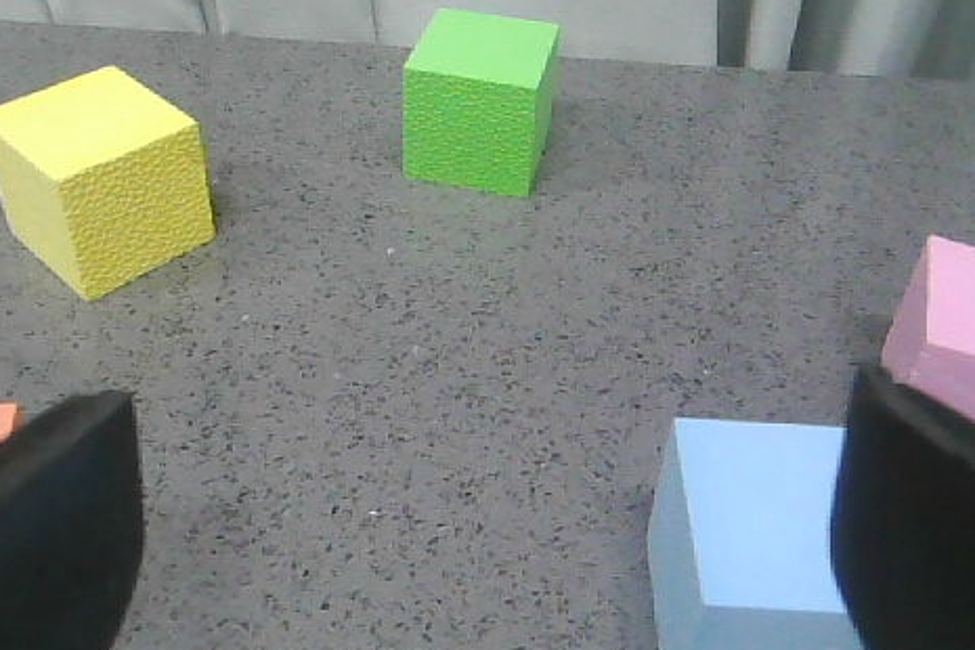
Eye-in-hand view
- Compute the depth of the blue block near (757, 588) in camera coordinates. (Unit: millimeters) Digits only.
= 259
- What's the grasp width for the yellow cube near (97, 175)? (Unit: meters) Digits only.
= 0.089
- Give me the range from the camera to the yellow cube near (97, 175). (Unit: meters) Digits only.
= 0.387
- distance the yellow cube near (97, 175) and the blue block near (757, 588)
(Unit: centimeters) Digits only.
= 27.2
